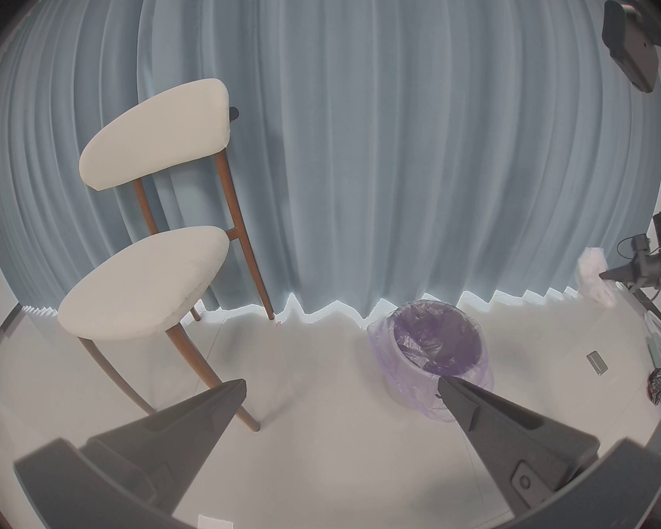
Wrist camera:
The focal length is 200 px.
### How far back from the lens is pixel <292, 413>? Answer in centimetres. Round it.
48 centimeters

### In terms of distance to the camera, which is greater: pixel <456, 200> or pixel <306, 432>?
pixel <456, 200>

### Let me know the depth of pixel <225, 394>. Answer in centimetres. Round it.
7 centimeters

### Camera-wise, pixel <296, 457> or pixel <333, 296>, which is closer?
pixel <296, 457>

